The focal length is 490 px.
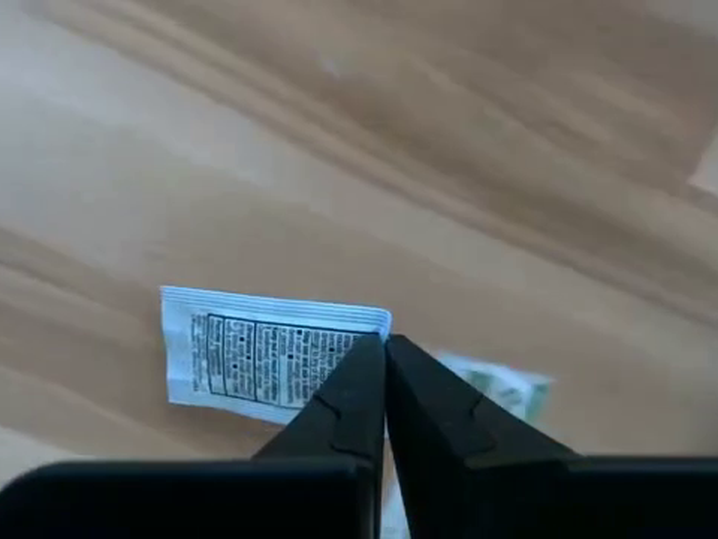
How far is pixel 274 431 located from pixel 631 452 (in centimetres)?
10.1

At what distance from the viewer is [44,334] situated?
4.94 inches

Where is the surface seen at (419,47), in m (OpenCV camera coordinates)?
(0.014, -0.053, 0.117)

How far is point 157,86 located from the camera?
0.115 meters

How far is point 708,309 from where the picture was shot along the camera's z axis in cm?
13.3

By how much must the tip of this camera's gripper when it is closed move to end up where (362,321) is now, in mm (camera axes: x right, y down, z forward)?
(-6, -6, 11)

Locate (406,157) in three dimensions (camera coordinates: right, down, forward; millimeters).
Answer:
(12, -28, 122)

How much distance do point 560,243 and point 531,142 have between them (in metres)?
0.027

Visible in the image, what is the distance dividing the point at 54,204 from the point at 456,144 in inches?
4.03

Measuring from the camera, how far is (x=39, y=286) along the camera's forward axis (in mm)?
123

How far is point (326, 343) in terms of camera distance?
0.121 metres

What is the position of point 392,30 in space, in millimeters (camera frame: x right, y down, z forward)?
(8, -57, 116)

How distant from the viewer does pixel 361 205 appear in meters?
0.124

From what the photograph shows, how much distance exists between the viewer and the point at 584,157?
0.406 ft

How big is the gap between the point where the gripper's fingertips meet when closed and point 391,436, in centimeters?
2.1

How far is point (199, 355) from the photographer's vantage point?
0.123 meters

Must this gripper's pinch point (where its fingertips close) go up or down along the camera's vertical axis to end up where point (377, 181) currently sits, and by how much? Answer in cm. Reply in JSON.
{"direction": "up", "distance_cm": 4.0}

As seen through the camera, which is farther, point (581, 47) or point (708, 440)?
point (708, 440)

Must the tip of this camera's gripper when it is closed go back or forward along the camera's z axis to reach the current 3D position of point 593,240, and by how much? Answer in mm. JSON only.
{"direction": "forward", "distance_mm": 18}

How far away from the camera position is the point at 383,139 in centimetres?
12.1

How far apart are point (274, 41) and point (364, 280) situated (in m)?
0.062

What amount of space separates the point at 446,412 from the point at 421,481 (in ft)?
0.043

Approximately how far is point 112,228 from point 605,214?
0.126 metres
